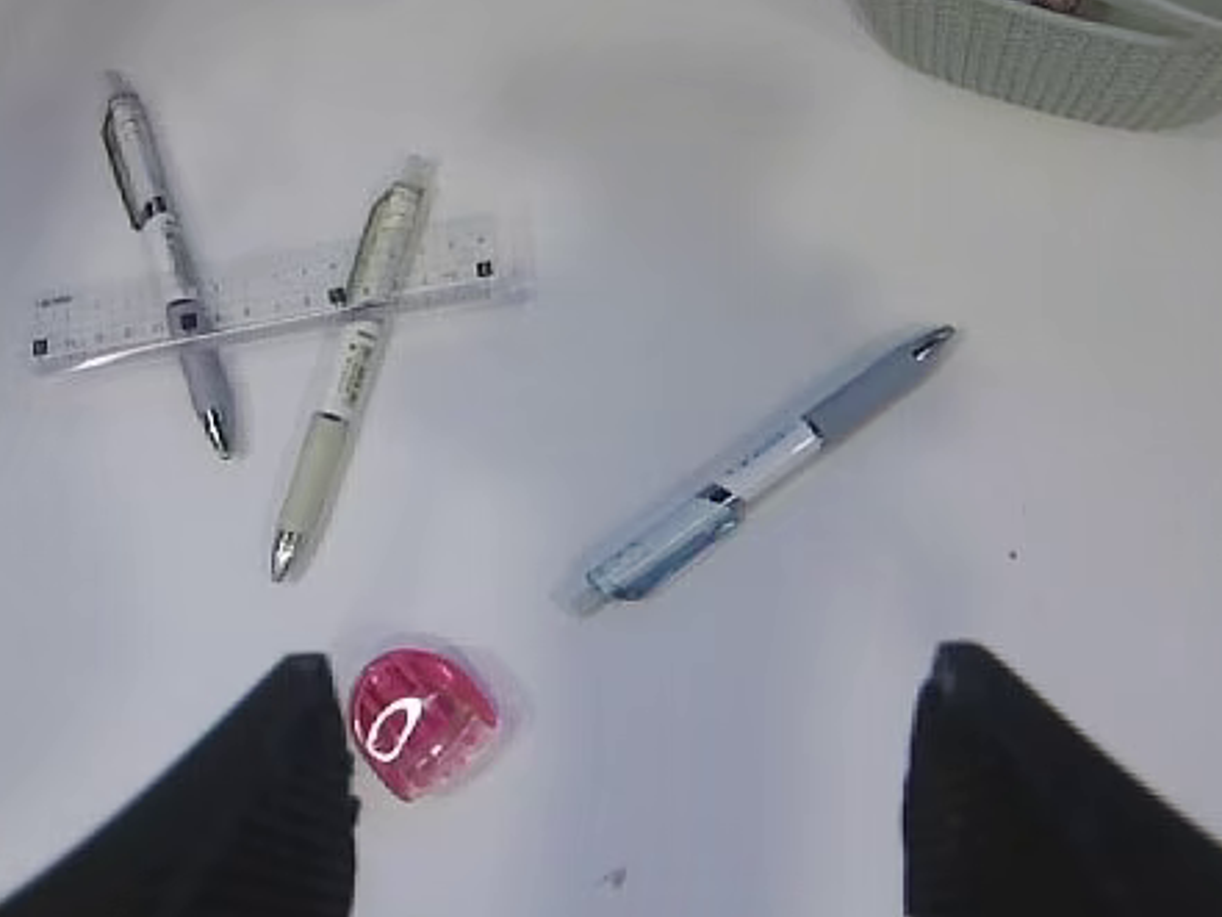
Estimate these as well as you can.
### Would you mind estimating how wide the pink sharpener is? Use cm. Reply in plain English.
roughly 4 cm

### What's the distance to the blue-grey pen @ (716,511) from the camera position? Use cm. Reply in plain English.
Around 42 cm.

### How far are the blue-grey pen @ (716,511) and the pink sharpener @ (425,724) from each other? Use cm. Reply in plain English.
Estimated: 11 cm.

